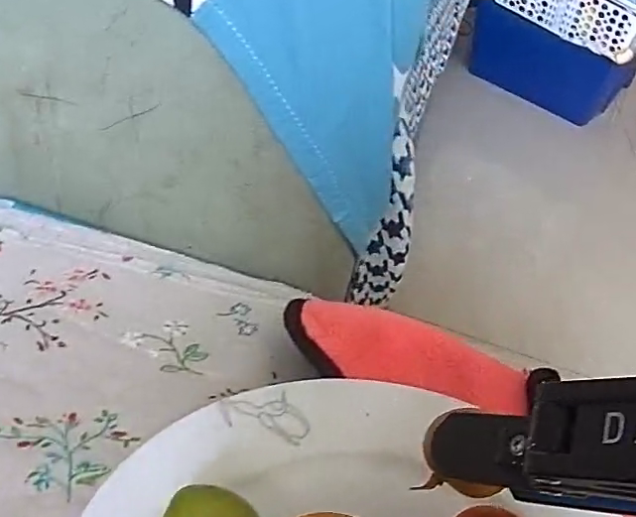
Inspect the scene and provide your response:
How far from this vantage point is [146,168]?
0.360 m

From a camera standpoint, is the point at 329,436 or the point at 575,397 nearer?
the point at 575,397

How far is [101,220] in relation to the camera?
38.0 cm

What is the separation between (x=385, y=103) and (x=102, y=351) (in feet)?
0.541

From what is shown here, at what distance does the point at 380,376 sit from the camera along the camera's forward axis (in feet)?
0.960

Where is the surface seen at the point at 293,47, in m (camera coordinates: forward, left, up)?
(0.312, 0.011, 0.092)

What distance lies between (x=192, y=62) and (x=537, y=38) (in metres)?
1.473

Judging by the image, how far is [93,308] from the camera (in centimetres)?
32.9

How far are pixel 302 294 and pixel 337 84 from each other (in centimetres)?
10.6

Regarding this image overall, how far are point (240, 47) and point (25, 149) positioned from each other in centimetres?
13.3

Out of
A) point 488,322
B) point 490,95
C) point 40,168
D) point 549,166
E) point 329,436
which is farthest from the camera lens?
point 490,95

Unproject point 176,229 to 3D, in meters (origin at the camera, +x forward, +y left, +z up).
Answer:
(0.372, 0.072, 0.016)

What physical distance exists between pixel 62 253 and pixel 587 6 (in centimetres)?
147.2

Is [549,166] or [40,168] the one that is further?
[549,166]

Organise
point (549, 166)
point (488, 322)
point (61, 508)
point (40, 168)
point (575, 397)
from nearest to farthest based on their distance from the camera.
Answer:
point (575, 397)
point (61, 508)
point (40, 168)
point (488, 322)
point (549, 166)

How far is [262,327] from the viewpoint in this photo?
33.7cm

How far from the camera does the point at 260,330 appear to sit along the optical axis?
0.335 m

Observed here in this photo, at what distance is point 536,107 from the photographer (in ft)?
5.543

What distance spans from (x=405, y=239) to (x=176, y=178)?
18.4 centimetres

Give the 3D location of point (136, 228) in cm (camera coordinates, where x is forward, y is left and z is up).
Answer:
(37.7, 9.4, 1.7)

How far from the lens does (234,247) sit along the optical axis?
371 millimetres

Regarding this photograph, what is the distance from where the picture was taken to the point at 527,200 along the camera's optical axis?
1.272m
